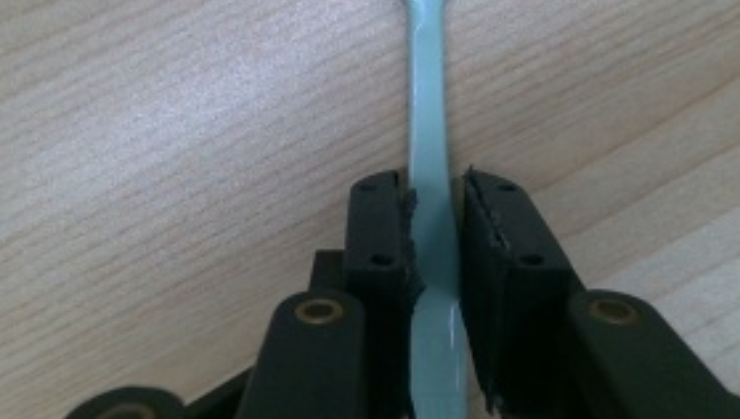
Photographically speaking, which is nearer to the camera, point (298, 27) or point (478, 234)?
point (478, 234)

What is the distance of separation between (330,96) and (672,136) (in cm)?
6.4

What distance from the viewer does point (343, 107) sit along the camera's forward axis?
0.107 m

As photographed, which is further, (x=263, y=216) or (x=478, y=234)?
(x=263, y=216)

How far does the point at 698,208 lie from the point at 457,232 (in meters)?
0.051

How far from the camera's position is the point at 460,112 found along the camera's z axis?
0.106 meters

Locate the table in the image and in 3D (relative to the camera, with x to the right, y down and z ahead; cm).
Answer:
[78,136], at (-5.5, -1.4, 10.9)

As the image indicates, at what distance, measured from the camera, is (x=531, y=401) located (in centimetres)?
8.0

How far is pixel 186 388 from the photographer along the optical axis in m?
0.118

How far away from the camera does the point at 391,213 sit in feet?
0.270

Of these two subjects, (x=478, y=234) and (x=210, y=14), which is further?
(x=210, y=14)

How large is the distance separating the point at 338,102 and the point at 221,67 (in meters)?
0.023

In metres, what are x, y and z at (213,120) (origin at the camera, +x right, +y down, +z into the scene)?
(-0.029, -0.017, 0.108)

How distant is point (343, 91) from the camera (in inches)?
4.18

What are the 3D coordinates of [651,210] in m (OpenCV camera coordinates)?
(0.053, 0.000, 0.109)

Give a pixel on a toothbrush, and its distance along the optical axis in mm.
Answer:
[431, 136], 103 mm

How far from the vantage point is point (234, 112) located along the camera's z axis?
10.7 centimetres

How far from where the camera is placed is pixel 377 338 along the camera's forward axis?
0.077 metres

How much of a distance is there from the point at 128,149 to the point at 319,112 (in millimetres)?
37
